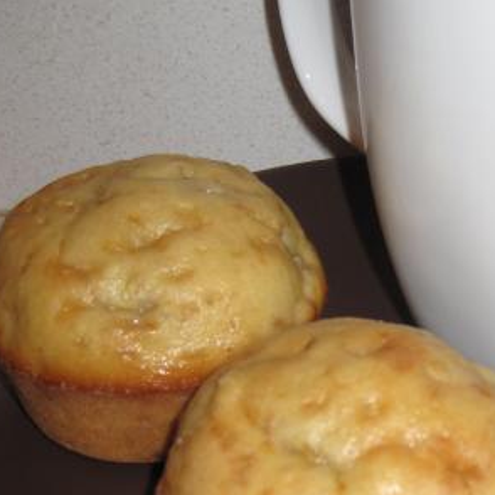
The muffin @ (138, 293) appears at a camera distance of 364 mm.
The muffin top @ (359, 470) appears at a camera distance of 319 mm.
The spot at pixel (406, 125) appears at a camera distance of 361 mm.
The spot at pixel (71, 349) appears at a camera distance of 361 mm.
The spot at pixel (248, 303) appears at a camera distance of 367 mm.
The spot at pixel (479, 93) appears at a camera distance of 341 mm.
